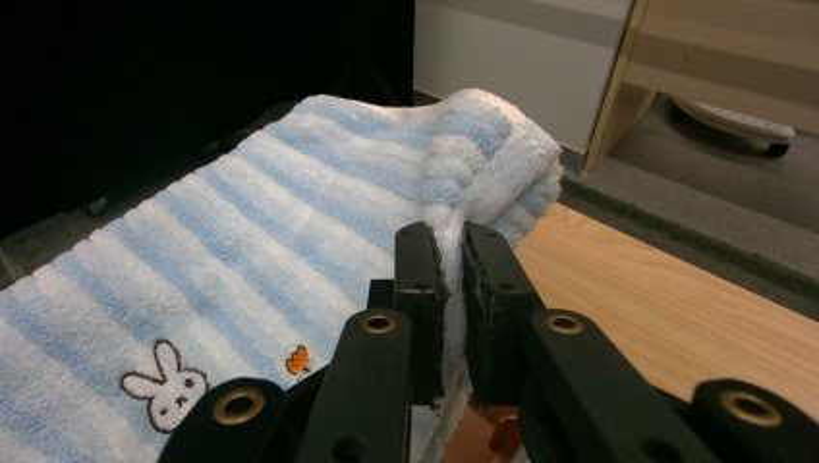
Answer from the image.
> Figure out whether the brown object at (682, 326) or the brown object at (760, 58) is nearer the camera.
the brown object at (682, 326)
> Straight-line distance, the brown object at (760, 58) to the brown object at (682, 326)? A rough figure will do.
40 inches
